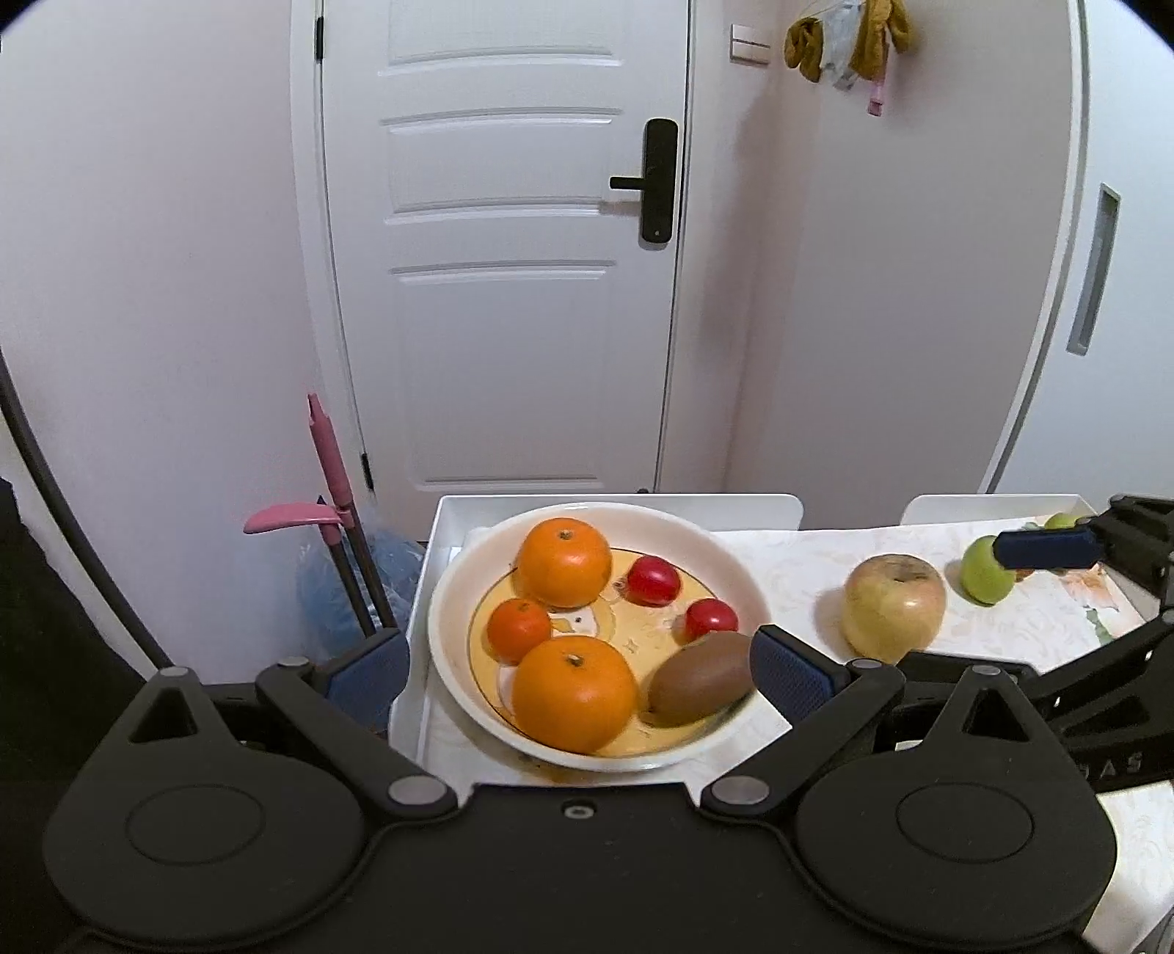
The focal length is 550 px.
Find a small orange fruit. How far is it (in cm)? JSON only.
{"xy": [577, 697], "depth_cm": 24.0}
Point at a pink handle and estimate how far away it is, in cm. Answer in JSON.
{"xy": [283, 514], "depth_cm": 48.6}
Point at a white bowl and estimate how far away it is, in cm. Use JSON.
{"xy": [629, 528], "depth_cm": 38.6}
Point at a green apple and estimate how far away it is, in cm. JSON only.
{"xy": [988, 581], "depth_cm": 34.0}
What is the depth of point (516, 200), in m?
1.010
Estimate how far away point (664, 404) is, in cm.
132.0
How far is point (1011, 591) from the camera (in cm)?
36.4
